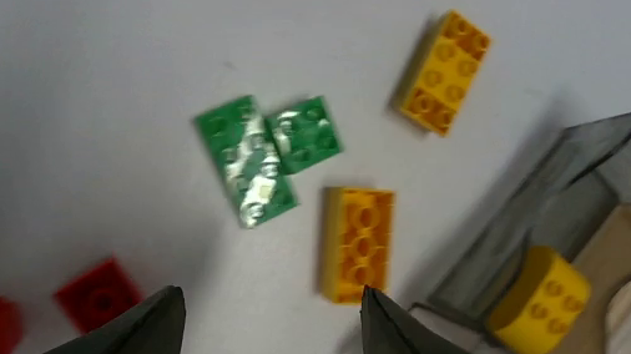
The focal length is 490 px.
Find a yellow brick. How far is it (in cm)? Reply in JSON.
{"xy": [359, 213], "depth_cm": 26.8}
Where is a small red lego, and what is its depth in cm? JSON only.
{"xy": [105, 293], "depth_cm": 23.1}
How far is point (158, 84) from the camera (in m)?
0.245
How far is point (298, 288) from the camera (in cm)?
28.2
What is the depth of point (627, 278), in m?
0.291
